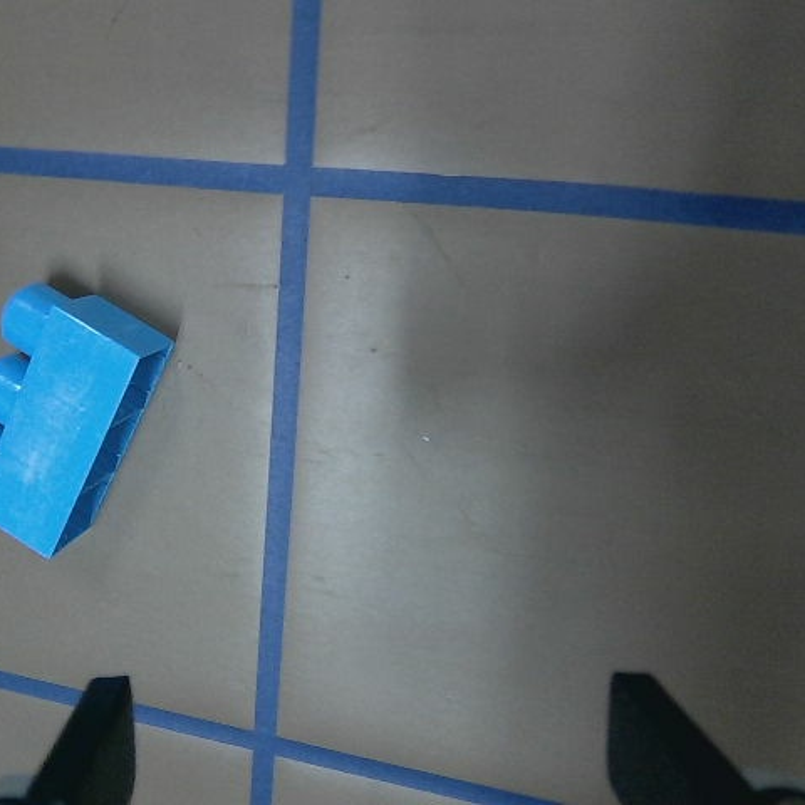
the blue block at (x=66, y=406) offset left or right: Left: 0.104 meters.
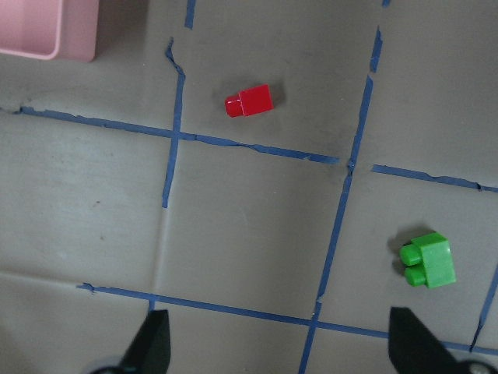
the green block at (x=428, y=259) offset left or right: Right: 0.219 meters.
